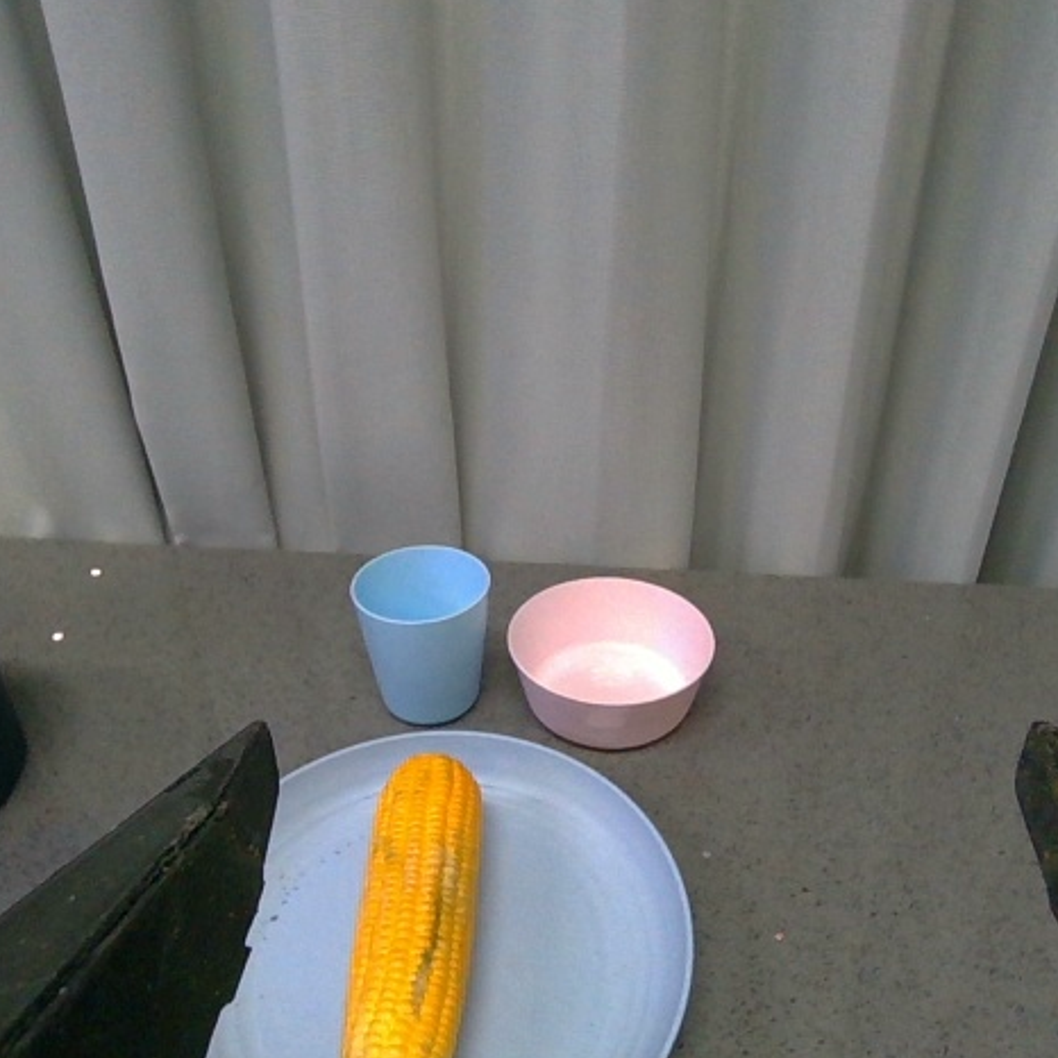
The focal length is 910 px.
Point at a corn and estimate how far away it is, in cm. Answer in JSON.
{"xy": [421, 888], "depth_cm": 36.3}
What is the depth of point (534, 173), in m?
0.536
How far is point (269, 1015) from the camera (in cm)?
7.4
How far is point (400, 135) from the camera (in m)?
0.521
